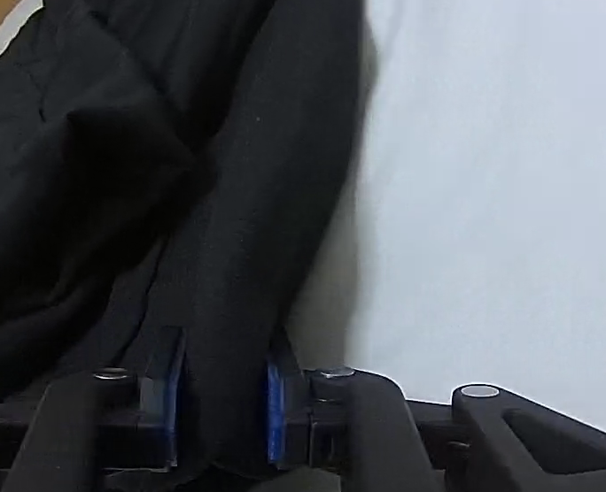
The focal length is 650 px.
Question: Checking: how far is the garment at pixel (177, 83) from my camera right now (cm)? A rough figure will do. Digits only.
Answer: 25

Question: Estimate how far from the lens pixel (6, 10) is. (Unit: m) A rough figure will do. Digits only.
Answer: 1.11

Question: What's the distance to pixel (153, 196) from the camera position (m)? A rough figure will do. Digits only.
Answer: 0.23

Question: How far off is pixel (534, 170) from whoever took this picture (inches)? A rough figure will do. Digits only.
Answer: 6

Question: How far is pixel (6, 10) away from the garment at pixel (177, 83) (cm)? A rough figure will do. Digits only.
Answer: 107

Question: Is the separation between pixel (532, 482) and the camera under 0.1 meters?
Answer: Yes.

